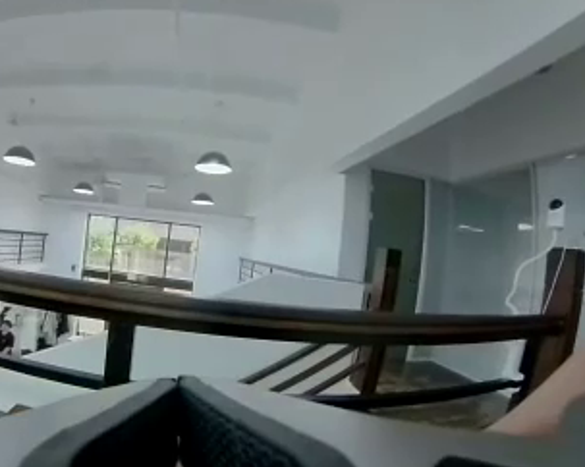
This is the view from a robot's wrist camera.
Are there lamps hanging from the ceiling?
Yes, several dome-shaped lamps hang from the ceiling.
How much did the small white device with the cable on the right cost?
The photo can't show what that device cost.
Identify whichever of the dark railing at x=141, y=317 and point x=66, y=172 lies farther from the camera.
Point x=66, y=172
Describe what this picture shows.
It shows a bright indoor space with high white ceilings, seen from an upper level past a dark railing, with a window at the far end and a glass-walled area on the right.
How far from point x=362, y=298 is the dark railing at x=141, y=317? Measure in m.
About 2.17 m
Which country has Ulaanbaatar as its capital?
Ulaanbaatar is the capital of Mongolia.
